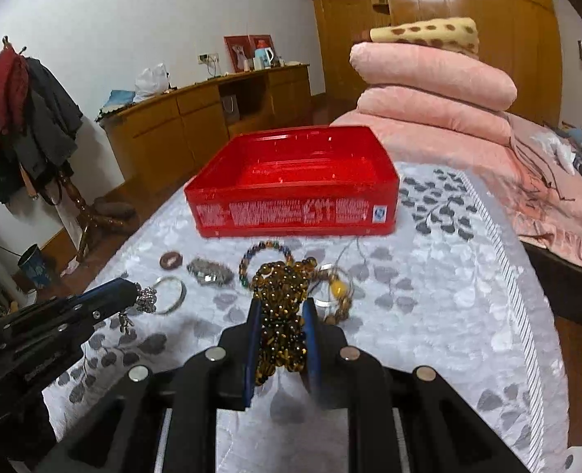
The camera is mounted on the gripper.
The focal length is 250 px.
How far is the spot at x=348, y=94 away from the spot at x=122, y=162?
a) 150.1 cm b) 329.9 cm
b) 329.9 cm

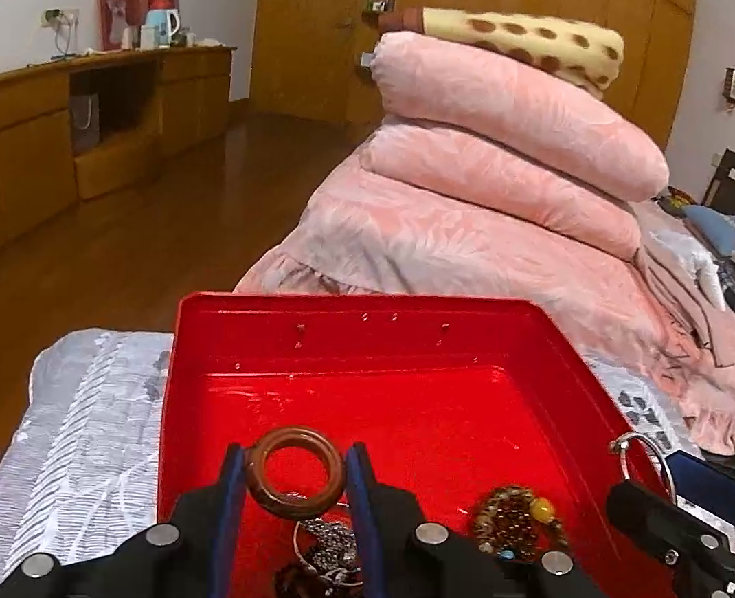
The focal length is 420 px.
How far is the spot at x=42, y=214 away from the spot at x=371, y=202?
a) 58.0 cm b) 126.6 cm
b) 126.6 cm

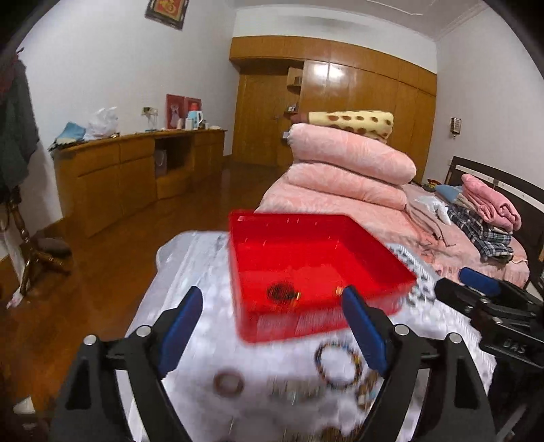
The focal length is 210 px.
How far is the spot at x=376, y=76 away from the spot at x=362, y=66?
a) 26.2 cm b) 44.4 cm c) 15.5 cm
a) 26.2 cm

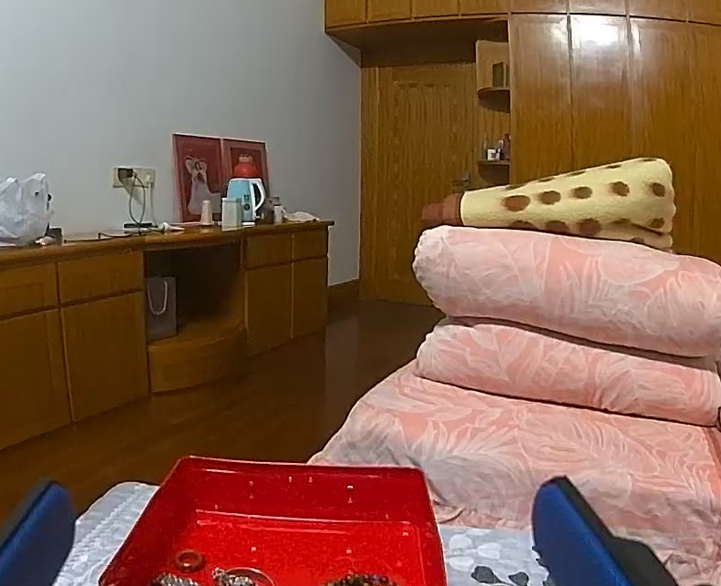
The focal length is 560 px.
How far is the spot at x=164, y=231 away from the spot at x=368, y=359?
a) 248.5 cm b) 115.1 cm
b) 115.1 cm

